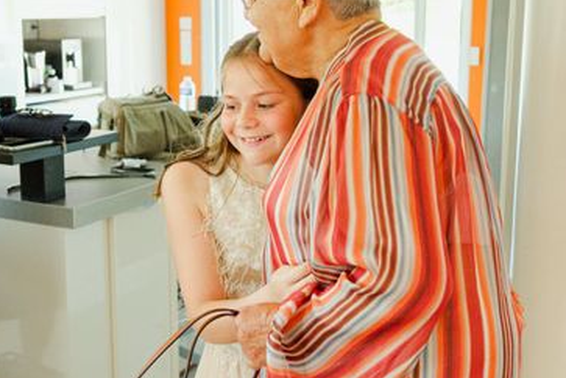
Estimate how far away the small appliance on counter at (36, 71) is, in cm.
620.7
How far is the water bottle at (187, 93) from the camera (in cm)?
628.5
